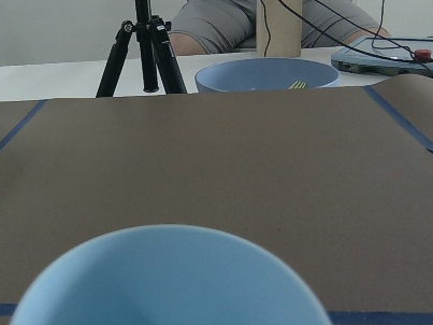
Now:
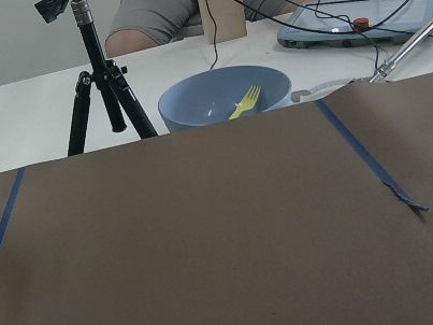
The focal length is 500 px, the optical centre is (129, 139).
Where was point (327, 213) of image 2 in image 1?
[357, 163]
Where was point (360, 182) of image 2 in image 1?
[399, 146]
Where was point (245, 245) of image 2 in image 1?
[259, 176]
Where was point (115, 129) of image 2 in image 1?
[146, 89]
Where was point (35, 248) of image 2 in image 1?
[37, 153]
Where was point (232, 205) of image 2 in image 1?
[253, 146]
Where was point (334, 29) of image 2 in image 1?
[393, 57]
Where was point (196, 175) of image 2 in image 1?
[220, 123]
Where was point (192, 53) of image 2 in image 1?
hidden
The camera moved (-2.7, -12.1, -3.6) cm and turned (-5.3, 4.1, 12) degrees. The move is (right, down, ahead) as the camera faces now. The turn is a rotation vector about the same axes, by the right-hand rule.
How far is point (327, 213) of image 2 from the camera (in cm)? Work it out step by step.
Same point in image 1: (357, 163)
Lens distortion: small
Corrected for the turn = (357, 163) rotated by (5.3, -4.1, -12) degrees = (311, 74)
Parallax in y = 74 - 213 = -139 px
Pixels from centre = 74 - 139 = -65 px
Depth = (focal length · move down - pixels from centre · move ahead) / parallax = (500 · (-12.1) - (-65) · (-3.6)) / (-139) = (-6050 - 234) / (-139) = -6284 / (-139) = 45.2 cm
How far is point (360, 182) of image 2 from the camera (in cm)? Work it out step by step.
Same point in image 1: (399, 146)
Lens distortion: small
Corrected for the turn = (399, 146) rotated by (5.3, -4.1, -12) degrees = (348, 49)
Parallax in y = 49 - 182 = -133 px
Pixels from centre = 49 - 139 = -90 px
Depth = (focal length · move down - pixels from centre · move ahead) / parallax = (500 · (-12.1) - (-90) · (-3.6)) / (-133) = (-6050 - 324) / (-133) = -6374 / (-133) = 47.9 cm
